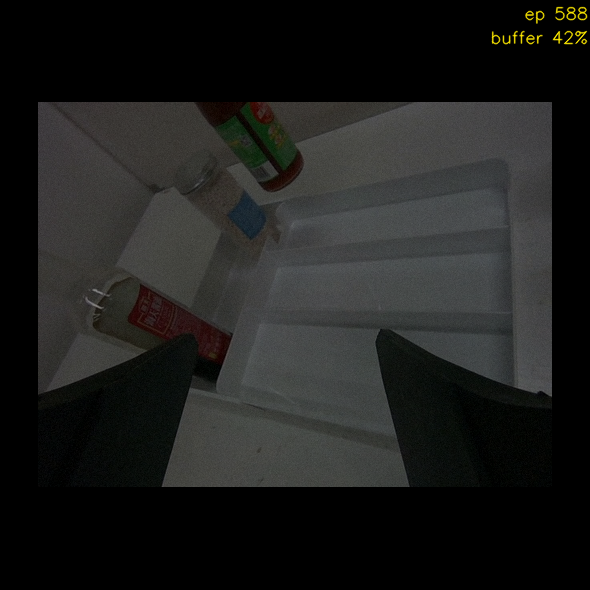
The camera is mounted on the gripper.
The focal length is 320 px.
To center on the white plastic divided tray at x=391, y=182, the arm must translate right.
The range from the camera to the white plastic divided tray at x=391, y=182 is 35.4 cm.
